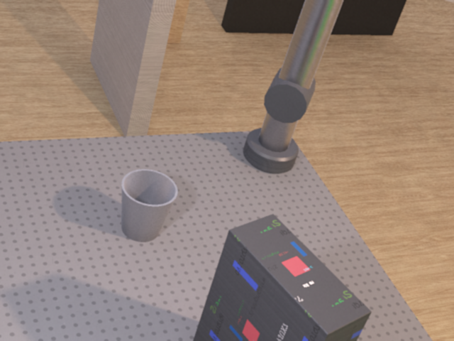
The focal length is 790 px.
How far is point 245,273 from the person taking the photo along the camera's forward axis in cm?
88.2

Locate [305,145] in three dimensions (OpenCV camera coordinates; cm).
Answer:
(28.9, -9.0, 290.4)

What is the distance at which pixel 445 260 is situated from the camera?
101.42 inches

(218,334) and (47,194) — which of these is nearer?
(218,334)

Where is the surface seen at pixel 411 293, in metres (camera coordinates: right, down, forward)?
(0.563, 0.374, 2.413)

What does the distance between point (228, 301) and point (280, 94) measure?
1.479 ft

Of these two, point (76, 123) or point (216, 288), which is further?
point (76, 123)

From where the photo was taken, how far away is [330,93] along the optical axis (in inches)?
127.96

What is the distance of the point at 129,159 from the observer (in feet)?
4.240

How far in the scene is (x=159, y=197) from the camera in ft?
3.824

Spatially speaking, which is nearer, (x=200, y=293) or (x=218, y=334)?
(x=218, y=334)

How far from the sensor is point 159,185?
1.159 metres

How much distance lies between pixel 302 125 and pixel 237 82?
33.0 cm

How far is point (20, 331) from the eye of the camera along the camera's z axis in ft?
3.200

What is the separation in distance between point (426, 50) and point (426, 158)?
3.123 feet

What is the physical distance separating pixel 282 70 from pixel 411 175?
1.756 meters

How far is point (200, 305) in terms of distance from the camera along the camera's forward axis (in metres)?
1.080
